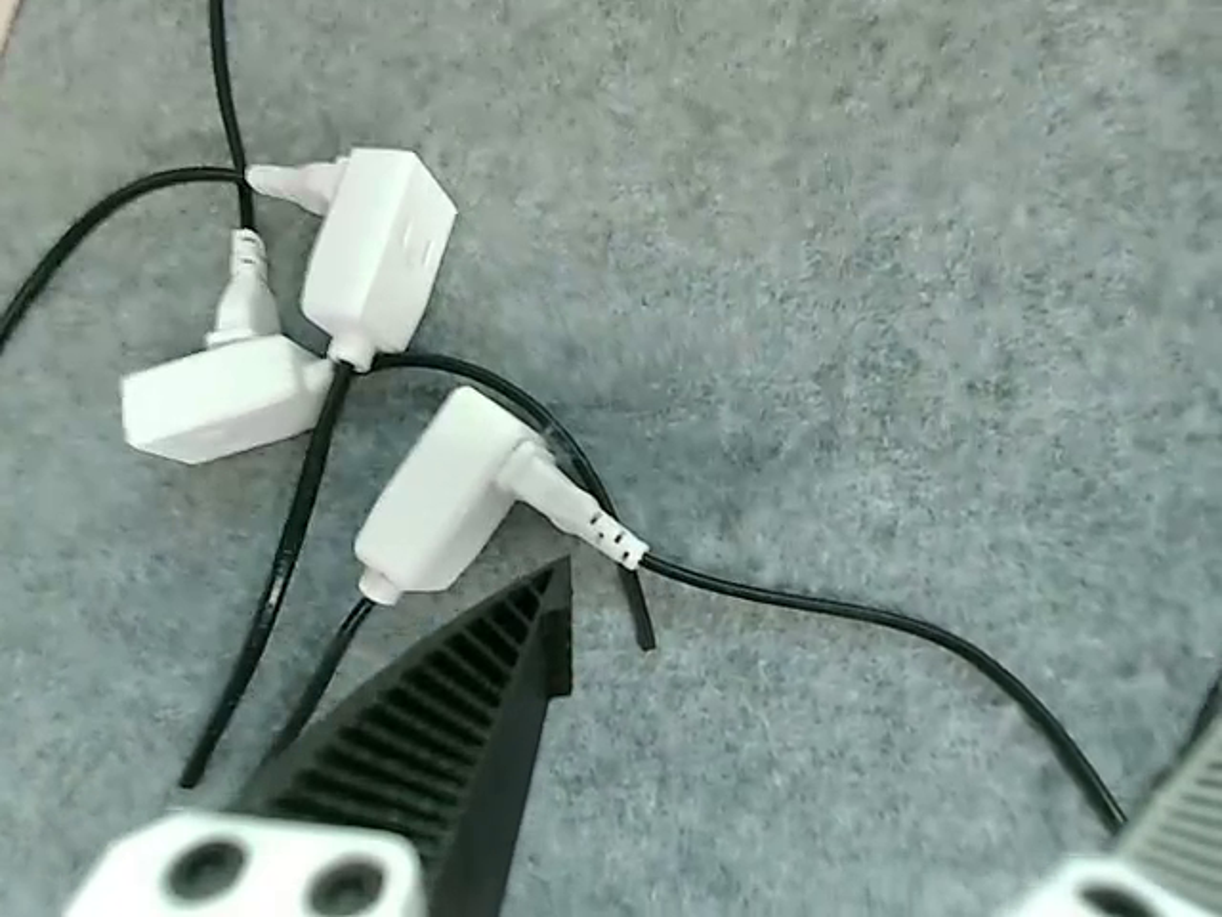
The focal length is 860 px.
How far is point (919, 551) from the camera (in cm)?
19.6
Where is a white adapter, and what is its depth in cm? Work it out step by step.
Location: (388, 220)
Endpoints: (338, 160), (411, 334)
Apparent size = sqrt((411 - 338)**2 + (334 - 160)**2) = 189 px
Actual size ~ 4.9 cm
Distance from the camera = focal length * actual size / apparent size = 860 * 4.9 / 189 = 22.3 cm
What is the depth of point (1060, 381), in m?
0.20
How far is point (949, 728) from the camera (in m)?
0.19
